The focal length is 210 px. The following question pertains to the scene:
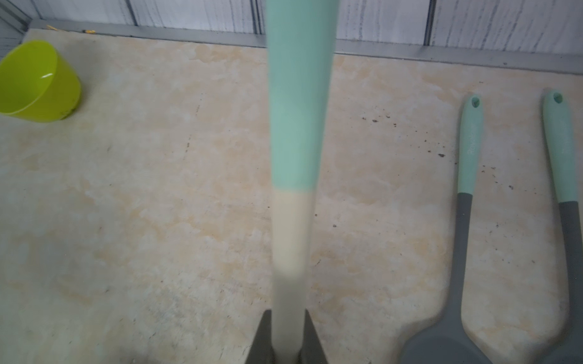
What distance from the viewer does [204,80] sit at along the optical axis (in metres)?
0.316

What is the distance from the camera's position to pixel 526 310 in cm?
18.7

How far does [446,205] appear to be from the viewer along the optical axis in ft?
0.726

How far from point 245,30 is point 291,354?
0.366 metres

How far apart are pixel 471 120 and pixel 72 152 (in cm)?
53.2

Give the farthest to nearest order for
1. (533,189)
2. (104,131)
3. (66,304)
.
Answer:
(104,131) > (66,304) > (533,189)

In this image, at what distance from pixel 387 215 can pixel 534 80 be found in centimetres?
21.2

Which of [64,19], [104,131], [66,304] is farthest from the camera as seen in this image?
[64,19]

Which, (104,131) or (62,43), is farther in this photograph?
(62,43)

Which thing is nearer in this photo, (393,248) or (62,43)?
(393,248)

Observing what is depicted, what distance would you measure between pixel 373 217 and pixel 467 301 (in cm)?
10.8

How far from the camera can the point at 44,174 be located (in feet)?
1.036

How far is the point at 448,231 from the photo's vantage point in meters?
0.215

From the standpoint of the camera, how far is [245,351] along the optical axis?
211 mm

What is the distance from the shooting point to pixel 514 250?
20.2 centimetres

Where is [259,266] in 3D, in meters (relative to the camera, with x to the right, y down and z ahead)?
(-0.036, 0.089, 0.232)

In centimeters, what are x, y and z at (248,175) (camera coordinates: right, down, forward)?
(-5.4, -0.6, 26.4)

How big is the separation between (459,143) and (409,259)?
128mm

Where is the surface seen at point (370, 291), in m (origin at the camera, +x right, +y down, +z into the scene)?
(0.079, 0.102, 0.209)

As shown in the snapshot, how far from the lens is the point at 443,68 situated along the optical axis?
0.264 metres

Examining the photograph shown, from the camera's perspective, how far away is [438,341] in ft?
0.609

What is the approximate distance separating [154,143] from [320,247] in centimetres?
26.4

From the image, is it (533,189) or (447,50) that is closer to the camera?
(533,189)
